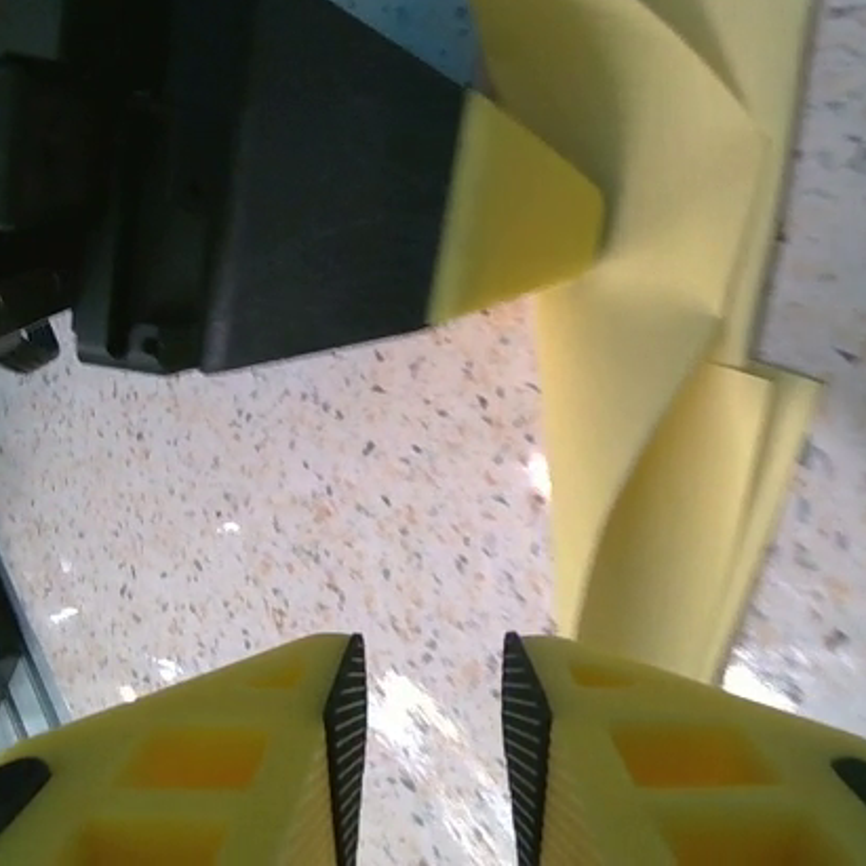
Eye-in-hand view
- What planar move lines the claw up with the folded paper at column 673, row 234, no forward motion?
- Right 0.041 m, up 0.030 m
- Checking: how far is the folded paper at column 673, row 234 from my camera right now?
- 0.141 m
